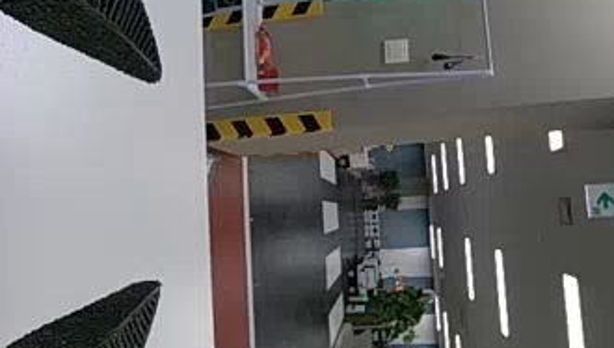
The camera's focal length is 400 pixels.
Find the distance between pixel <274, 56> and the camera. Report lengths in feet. about 7.2 feet
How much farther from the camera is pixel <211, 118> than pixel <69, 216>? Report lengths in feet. about 6.2 feet
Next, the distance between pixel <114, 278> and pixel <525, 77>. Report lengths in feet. about 6.8 feet
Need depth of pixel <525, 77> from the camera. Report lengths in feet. about 6.3 feet
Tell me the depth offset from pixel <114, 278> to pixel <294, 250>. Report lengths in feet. about 13.9 feet
